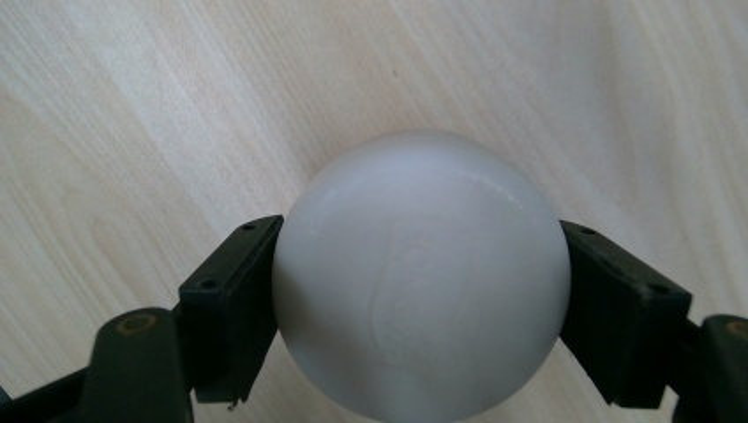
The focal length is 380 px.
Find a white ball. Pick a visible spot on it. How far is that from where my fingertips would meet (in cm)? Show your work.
Where the fingertips would meet: pixel (403, 240), depth ~ 11.2 cm
White ball: pixel (422, 268), depth ~ 7.1 cm
Ahead = object depth - fingertip depth = 7.1 - 11.2 = -4.1 cm
Right of the fingertips ~ 0.0 cm
Down from the fingertips ~ 0.2 cm
Distance = sqrt(ahead**2 + right**2 + down**2) = sqrt((-4.1)**2 + 0.0**2 + 0.2**2) = 4.1 cm
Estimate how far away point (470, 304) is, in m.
0.07
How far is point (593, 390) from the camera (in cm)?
14.7
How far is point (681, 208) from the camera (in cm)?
13.4
